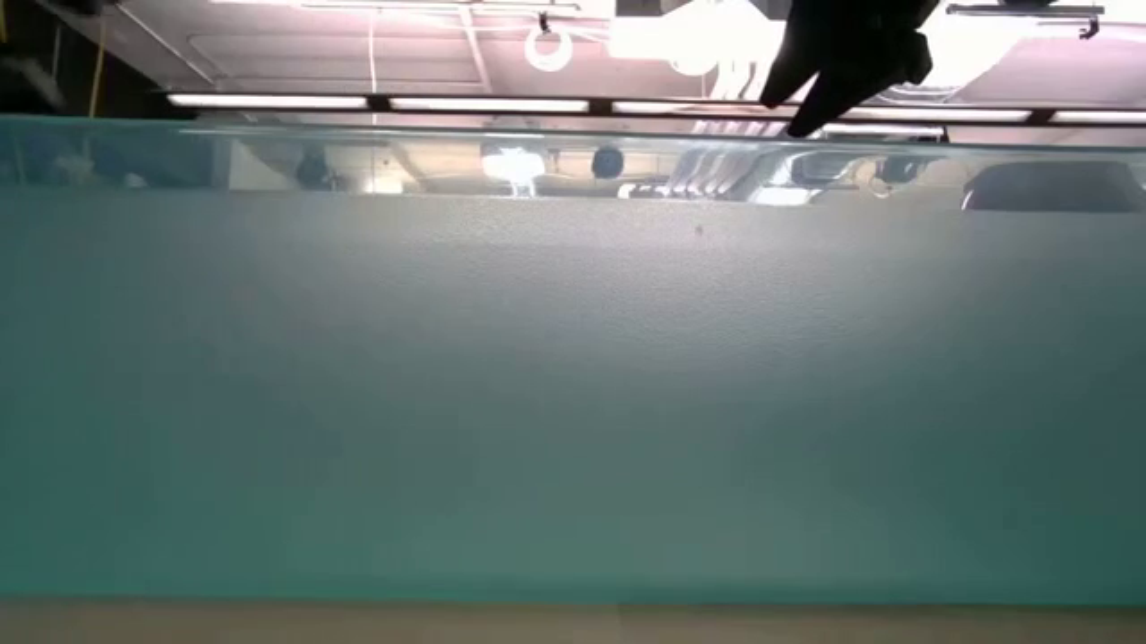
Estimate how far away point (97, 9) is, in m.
0.299
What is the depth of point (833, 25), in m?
0.325
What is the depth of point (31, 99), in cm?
32.4
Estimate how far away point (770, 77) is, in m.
0.356
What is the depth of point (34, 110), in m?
0.324
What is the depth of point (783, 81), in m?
0.351
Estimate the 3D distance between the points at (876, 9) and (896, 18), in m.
0.061
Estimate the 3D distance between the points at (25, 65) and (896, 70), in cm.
50.0
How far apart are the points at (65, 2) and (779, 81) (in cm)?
37.4
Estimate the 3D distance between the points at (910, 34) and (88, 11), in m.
0.483
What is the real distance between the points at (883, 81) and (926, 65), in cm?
4.4
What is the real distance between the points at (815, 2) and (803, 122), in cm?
8.2
